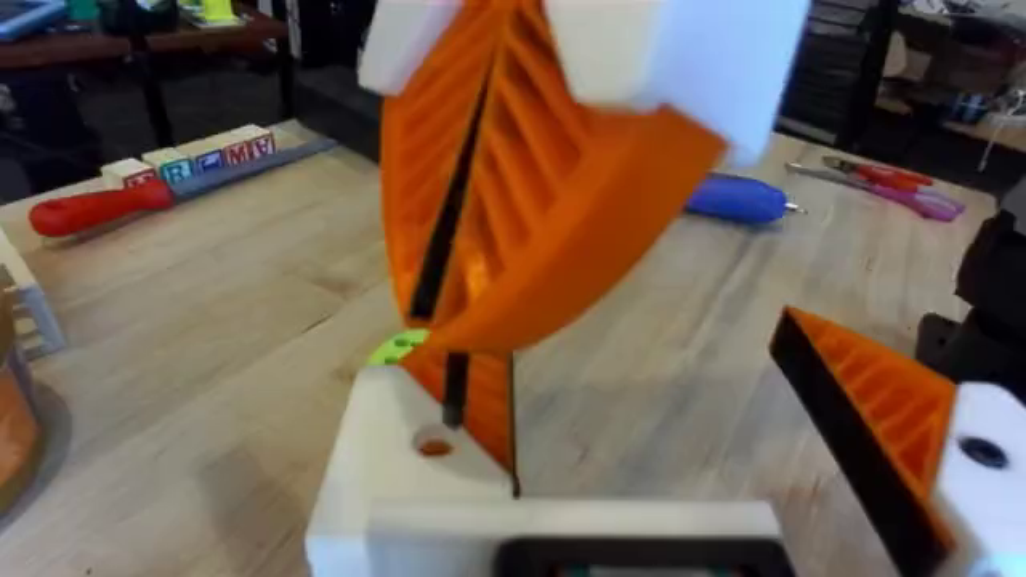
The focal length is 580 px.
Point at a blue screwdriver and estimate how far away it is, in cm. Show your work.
Pixel: (735, 199)
Opposite edges: (743, 223), (752, 179)
Span in pixels = √((752 - 743)² + (223 - 179)²) = 45 px
True span ≈ 4.5 cm
Depth = focal length · true span / span in pixels = 580 · 4.5 / 45 = 58.0 cm
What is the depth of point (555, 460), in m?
0.350
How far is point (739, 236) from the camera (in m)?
0.603
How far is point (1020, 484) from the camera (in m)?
0.081
